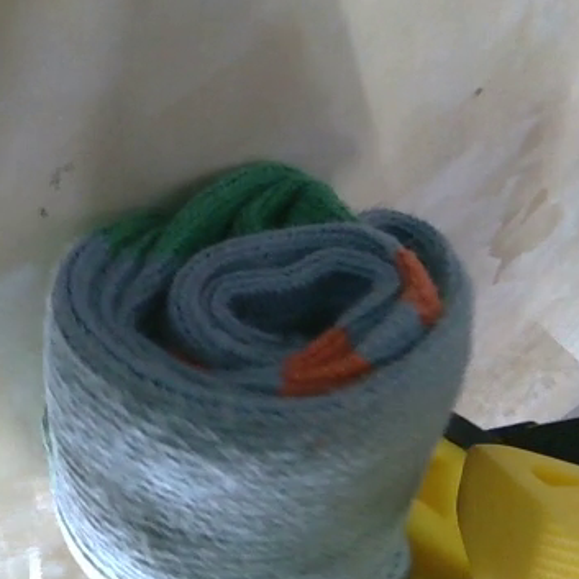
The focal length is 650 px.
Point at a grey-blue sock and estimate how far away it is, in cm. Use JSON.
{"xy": [251, 461], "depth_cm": 7.3}
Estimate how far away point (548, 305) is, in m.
0.27
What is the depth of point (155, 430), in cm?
7.3
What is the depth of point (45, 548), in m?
0.16
